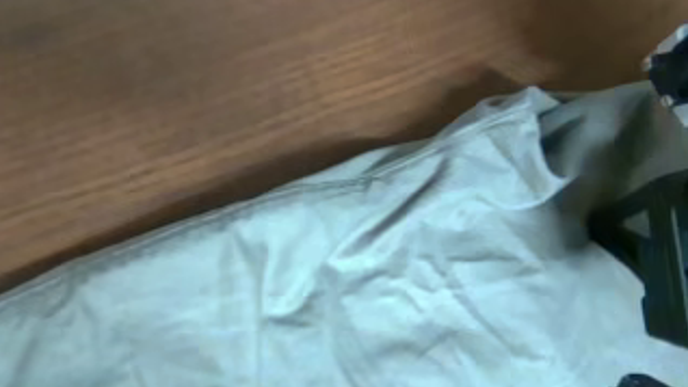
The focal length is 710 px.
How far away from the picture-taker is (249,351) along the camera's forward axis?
31.2 centimetres

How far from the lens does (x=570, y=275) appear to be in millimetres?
381

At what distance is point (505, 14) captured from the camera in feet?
1.381

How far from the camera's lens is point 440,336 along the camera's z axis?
347 mm

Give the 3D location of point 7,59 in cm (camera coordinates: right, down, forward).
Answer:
(-16.5, -6.6, 32.7)

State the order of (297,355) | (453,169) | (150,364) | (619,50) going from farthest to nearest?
(619,50)
(453,169)
(297,355)
(150,364)

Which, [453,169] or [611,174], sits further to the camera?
[611,174]

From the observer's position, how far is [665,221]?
0.298 metres

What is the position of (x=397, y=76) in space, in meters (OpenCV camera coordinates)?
(0.028, -0.064, 0.389)

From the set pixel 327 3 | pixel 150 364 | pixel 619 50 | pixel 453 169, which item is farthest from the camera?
pixel 619 50

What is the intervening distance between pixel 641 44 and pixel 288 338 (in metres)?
0.288

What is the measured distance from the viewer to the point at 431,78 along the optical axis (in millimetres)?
395

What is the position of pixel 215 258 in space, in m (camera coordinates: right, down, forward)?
(-0.058, 0.029, 0.312)

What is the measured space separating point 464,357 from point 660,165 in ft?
0.537

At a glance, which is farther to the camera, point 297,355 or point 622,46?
point 622,46

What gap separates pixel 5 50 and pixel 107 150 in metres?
0.071

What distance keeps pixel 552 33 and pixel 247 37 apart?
185 mm

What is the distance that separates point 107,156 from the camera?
1.086ft

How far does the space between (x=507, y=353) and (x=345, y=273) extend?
0.298 feet

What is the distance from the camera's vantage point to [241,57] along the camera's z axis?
1.194 ft

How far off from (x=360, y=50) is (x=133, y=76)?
0.124 meters

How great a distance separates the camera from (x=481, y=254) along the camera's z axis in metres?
0.365

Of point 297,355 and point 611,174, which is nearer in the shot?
point 297,355
